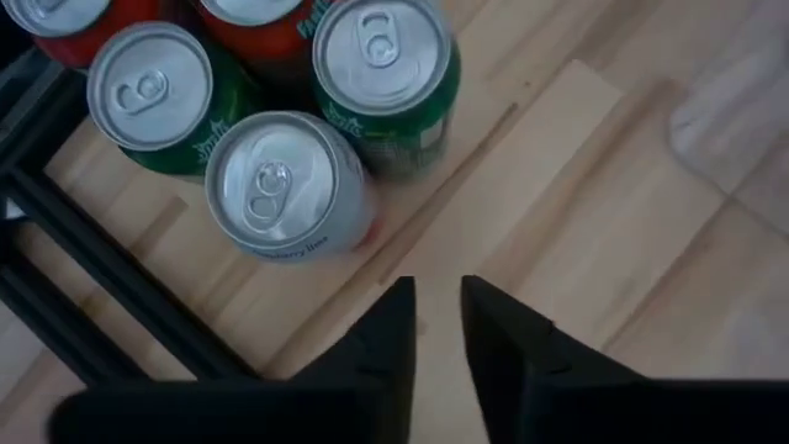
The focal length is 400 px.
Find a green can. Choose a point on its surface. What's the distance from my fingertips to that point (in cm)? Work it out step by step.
Where the fingertips would meet: at (434, 296), depth ≈ 11.0 cm
Green can: at (385, 47), depth ≈ 15.8 cm
Forward = object depth − fingertip depth = 15.8 − 11.0 = 4.8 cm
Right of the fingertips ≈ -1.5 cm
Down from the fingertips ≈ -9.0 cm
Distance = √(forward² + right² + down²) = √(4.8² + (-1.5)² + (-9.0)²) = 10.3 cm
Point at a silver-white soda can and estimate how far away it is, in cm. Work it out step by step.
Location: (289, 189)
Edge pixels: (210, 204), (361, 168)
Size in pixels = √((361 − 210)² + (204 − 168)²) = 155 px
Physical size ≈ 6.3 cm
Distance = focal length × physical size ÷ size in pixels = 400 × 6.3 ÷ 155 = 16.3 cm
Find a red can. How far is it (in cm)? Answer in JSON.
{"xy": [72, 25], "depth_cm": 17.1}
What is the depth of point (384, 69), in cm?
15.7
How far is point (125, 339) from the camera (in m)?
0.286
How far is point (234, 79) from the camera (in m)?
0.172
